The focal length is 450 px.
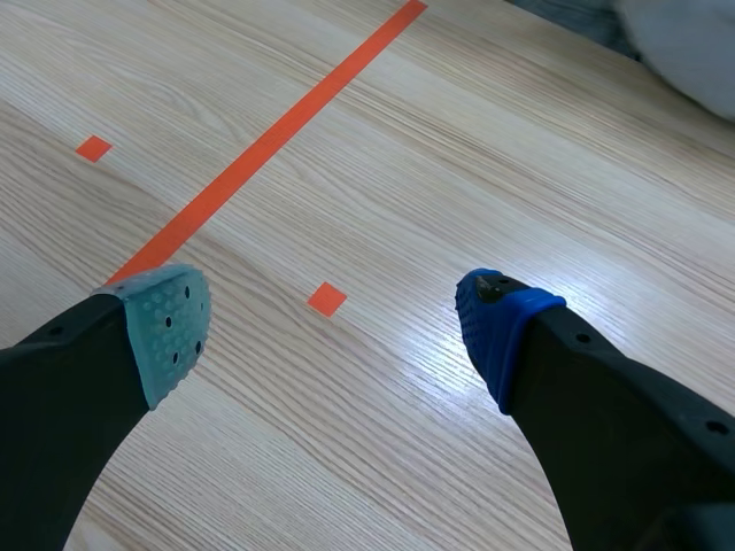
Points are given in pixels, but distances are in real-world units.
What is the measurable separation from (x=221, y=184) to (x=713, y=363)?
1.247 ft

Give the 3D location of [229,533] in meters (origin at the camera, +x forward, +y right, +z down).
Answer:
(0.239, -0.078, 0.140)

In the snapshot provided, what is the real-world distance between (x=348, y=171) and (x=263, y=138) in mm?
76

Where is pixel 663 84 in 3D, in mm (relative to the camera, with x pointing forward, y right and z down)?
(445, 290, -190)

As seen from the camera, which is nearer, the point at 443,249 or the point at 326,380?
the point at 326,380

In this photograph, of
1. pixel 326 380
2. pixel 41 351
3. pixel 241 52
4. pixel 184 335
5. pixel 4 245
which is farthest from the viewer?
pixel 241 52

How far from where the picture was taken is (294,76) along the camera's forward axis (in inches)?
15.90

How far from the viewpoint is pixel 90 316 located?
0.294ft

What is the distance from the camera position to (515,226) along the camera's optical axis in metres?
0.35

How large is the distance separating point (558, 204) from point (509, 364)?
0.957 feet

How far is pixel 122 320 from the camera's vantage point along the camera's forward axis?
0.10 meters

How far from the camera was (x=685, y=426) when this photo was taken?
6.4 cm

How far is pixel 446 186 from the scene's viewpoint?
36.1cm

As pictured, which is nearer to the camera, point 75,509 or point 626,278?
point 75,509

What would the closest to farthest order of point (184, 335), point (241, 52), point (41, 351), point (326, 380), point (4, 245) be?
point (41, 351) → point (184, 335) → point (326, 380) → point (4, 245) → point (241, 52)

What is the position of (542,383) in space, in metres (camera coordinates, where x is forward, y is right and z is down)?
(0.097, 0.036, 0.024)

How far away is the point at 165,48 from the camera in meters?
0.41

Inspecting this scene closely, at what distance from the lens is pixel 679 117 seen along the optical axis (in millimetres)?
424

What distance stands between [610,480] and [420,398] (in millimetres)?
209

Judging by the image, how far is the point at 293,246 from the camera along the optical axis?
0.32 meters

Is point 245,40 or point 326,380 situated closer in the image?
point 326,380

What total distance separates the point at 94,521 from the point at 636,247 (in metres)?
0.40

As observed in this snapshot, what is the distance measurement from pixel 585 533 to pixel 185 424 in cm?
23.8
